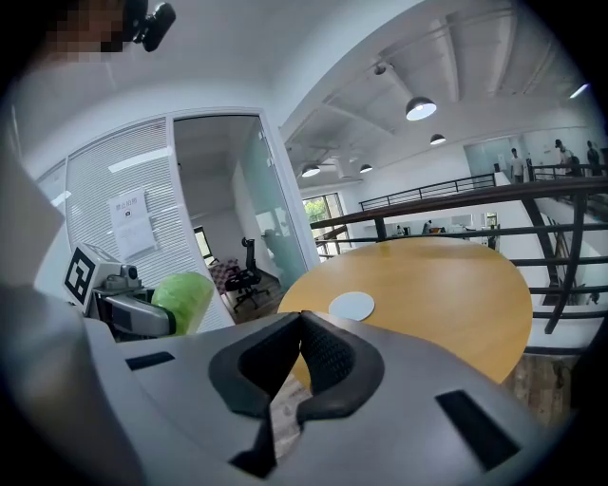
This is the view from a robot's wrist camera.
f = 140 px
Camera distance of the spot at pixel (273, 211)?
=> 5.7 ft
Camera distance of the spot at pixel (355, 155)?
=> 17.1 ft
Camera distance of the spot at pixel (216, 296)?
=> 3.4 ft
Camera distance of the spot at pixel (366, 118)?
=> 11.3 ft
Camera distance of the spot at pixel (414, 129)?
=> 12.4 ft
Camera distance of the spot at pixel (290, 270)?
=> 6.1 ft
Kindly provide the distance between the spot at pixel (366, 118) and the spot at pixel (414, 129).
=> 7.5 ft
What's the depth to the spot at pixel (298, 223)?
=> 4.9 ft
